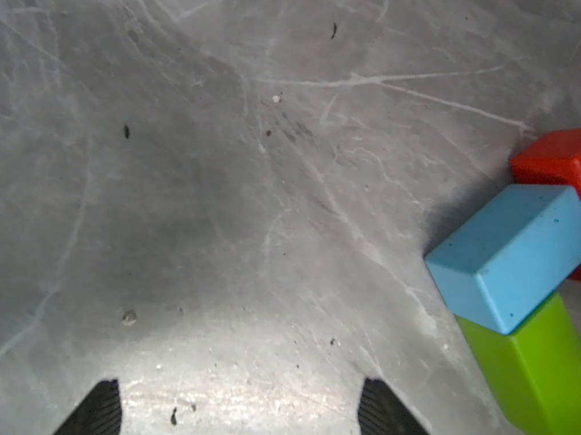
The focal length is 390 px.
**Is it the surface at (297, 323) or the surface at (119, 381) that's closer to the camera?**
The surface at (119, 381).

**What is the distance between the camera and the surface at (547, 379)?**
~16.8 cm.

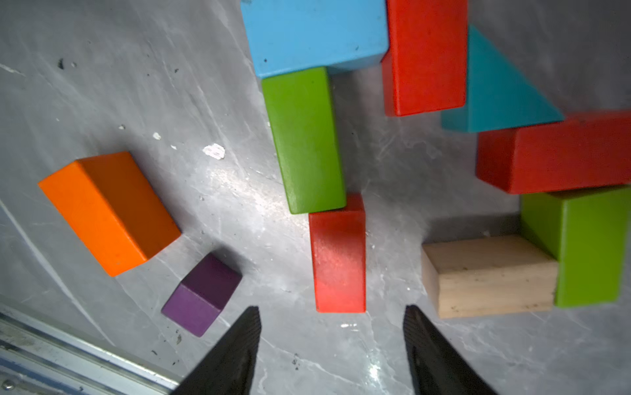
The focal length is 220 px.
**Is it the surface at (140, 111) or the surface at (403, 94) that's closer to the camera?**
The surface at (403, 94).

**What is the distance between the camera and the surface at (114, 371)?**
~19.6 cm.

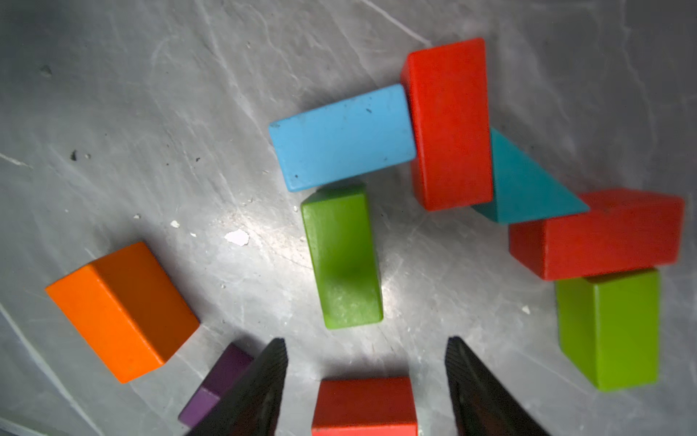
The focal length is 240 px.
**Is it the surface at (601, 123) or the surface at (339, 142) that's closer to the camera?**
The surface at (339, 142).

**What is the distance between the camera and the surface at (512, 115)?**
~12.6 cm.

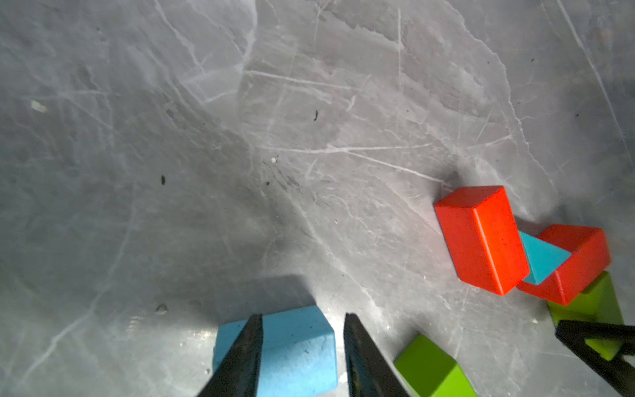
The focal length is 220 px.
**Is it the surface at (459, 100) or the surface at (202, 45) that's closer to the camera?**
The surface at (202, 45).

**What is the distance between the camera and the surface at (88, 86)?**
~10.5 cm.

